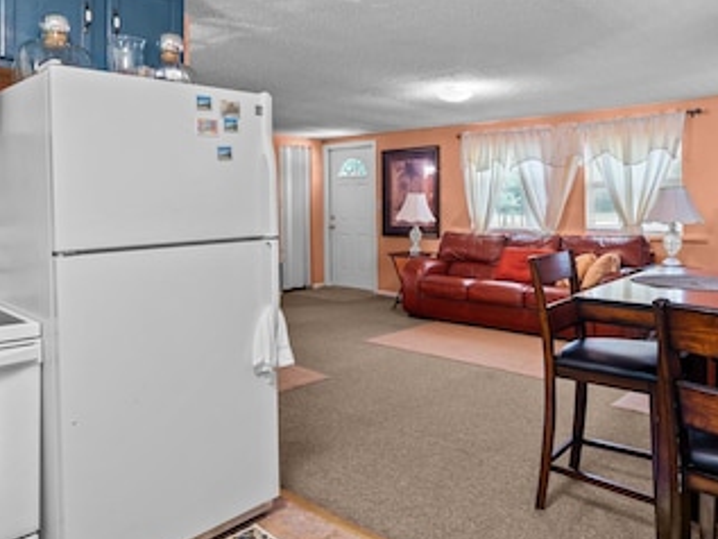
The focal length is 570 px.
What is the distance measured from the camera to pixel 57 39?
1.94 metres

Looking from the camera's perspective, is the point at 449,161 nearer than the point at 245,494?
No

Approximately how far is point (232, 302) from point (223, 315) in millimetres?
60

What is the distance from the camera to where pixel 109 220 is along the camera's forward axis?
1745mm

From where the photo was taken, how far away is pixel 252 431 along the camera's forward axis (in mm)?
2231

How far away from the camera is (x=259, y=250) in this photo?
7.17 ft

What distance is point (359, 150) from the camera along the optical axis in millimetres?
7906

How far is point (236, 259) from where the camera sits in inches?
82.9

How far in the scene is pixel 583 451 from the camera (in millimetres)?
3055

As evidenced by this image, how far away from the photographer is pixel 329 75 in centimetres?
420

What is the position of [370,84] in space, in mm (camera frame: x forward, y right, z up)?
(4528, 80, 1517)

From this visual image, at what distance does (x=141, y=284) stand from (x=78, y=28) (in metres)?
1.13

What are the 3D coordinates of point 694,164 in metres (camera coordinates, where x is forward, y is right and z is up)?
(5.39, 3.05, 1.00)

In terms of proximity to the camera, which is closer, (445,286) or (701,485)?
(701,485)

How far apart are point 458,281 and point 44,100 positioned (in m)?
4.90

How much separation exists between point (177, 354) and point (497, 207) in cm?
537

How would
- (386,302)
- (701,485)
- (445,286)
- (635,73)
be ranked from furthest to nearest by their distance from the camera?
(386,302)
(445,286)
(635,73)
(701,485)

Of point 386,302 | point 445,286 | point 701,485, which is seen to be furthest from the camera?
point 386,302

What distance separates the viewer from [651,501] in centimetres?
232

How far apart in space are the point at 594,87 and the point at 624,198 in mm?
1484

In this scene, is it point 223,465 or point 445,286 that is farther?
point 445,286

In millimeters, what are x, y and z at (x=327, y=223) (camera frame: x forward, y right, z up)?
(8428, -496, 729)

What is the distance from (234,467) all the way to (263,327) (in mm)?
516
